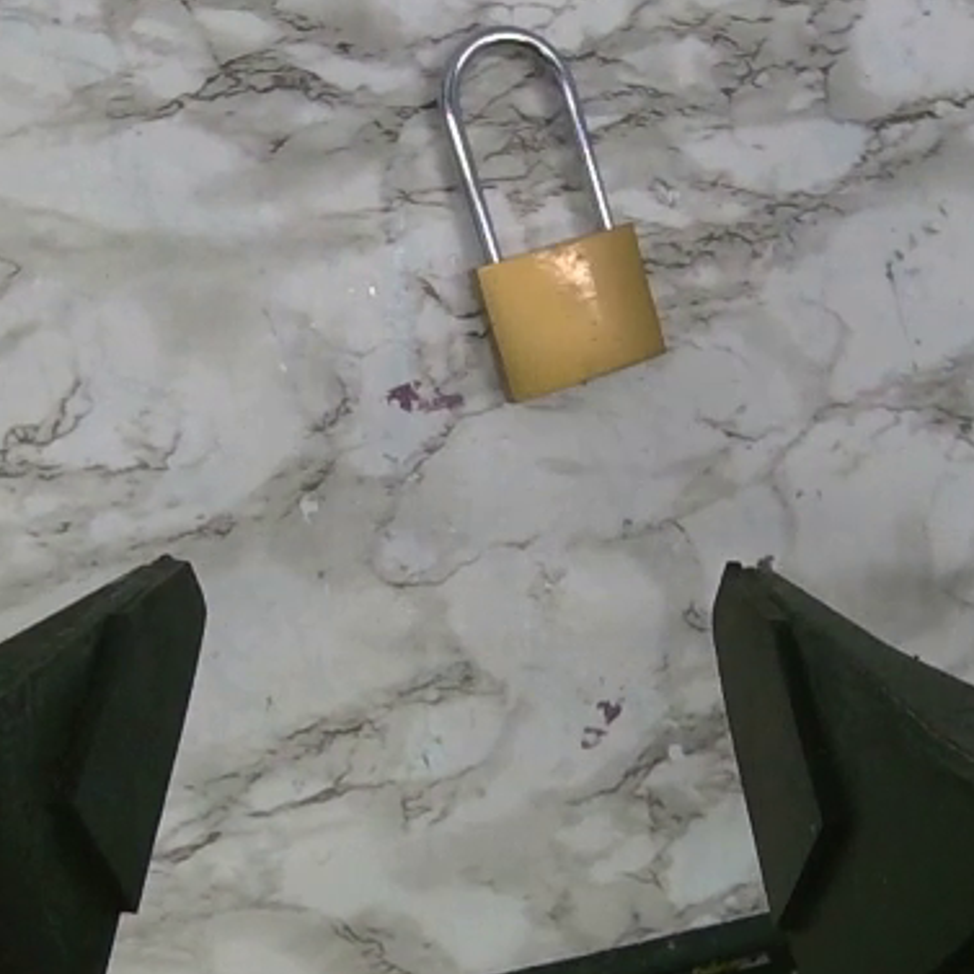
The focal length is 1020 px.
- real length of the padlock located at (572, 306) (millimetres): 114
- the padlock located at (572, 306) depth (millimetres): 325
